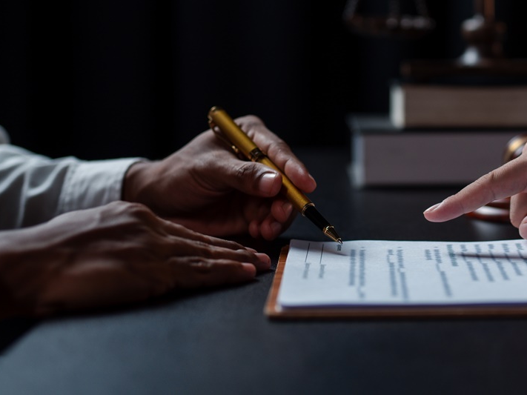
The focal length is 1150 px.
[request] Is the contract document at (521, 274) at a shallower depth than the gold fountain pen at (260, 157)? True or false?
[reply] True
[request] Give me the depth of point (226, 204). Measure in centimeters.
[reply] About 82.8 centimeters
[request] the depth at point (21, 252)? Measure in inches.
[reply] About 24.3 inches
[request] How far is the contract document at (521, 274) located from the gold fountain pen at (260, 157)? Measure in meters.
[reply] About 0.228 meters
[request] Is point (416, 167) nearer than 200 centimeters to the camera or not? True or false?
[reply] True
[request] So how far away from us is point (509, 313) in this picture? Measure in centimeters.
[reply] About 60.3 centimeters
